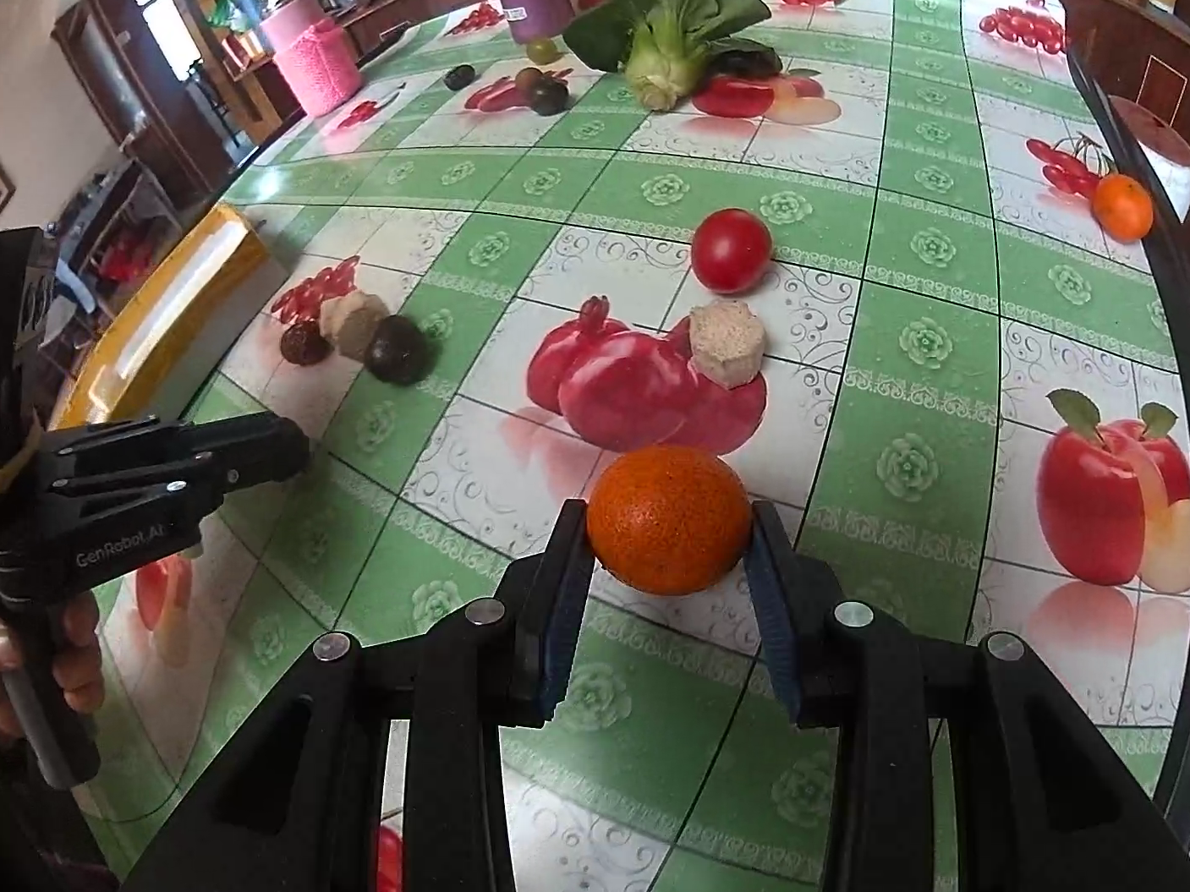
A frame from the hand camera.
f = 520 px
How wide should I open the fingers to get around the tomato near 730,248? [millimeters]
28 mm.
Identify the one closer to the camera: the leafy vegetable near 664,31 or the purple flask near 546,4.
The leafy vegetable.
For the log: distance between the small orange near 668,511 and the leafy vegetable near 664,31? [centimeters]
28.1 cm.
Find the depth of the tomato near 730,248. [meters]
0.176 m.
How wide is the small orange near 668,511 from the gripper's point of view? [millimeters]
34 mm.
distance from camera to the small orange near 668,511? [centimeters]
9.9 cm.
